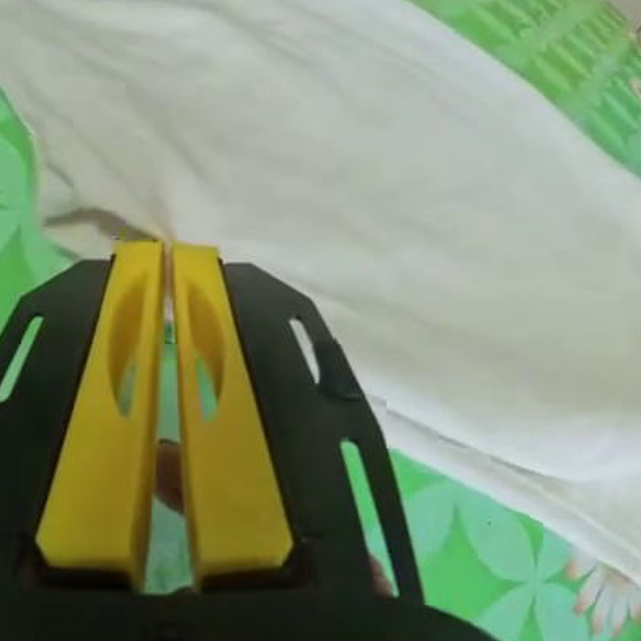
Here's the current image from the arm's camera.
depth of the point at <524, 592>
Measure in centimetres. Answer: 28.6 centimetres
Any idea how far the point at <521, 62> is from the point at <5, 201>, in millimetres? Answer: 575 millimetres
